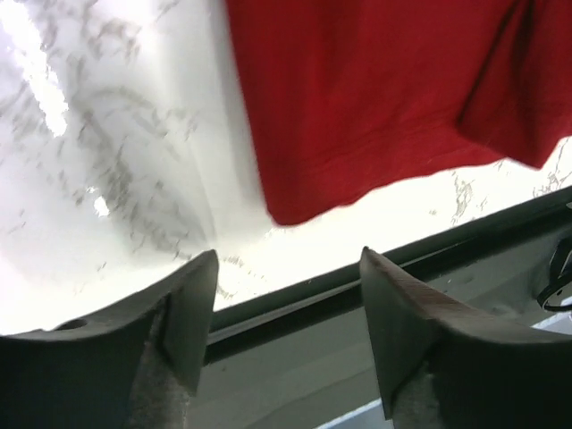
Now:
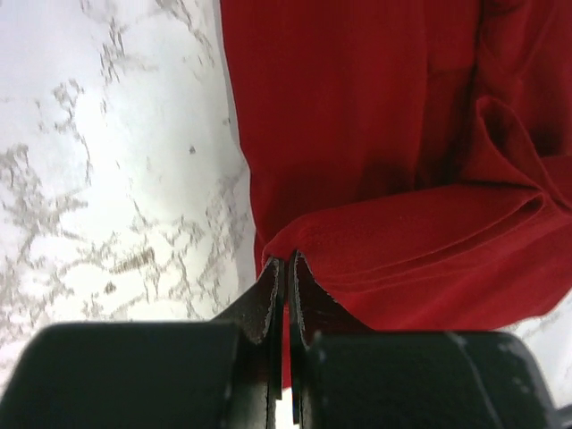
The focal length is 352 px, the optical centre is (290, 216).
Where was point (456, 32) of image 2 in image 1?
out of view
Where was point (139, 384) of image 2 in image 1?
on the gripper
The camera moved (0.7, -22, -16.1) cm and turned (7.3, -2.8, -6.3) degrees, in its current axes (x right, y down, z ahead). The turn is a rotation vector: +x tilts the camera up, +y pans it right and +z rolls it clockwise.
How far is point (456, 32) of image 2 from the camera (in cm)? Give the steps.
Match in image 1: out of view, so can't triangulate
Depth ~ 17.6 cm
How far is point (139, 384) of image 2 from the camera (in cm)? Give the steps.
Match in image 1: it moves with the camera, so can't triangulate
Depth ~ 3.1 cm
